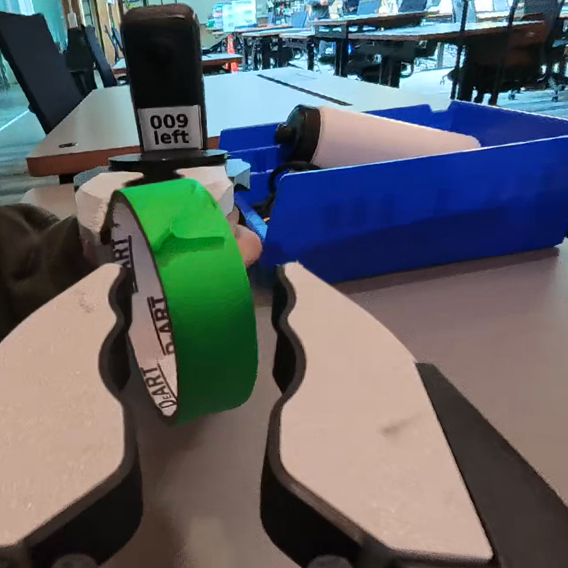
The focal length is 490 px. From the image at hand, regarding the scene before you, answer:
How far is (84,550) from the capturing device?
65 millimetres

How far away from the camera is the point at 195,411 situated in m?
0.15

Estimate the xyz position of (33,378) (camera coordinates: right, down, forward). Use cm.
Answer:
(-4.5, 1.7, 8.1)

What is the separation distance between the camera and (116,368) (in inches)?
3.73

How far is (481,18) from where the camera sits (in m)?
3.90

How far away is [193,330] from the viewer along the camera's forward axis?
0.13m

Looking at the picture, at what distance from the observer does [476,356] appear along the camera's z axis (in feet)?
1.14

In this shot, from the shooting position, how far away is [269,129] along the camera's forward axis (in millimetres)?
563

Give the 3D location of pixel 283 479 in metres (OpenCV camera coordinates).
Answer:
(-0.001, 0.029, 0.071)

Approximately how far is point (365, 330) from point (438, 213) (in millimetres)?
349

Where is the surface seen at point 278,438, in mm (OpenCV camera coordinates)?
(-2, 25, 77)

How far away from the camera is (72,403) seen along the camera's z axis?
0.08m

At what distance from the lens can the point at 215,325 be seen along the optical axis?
136 mm
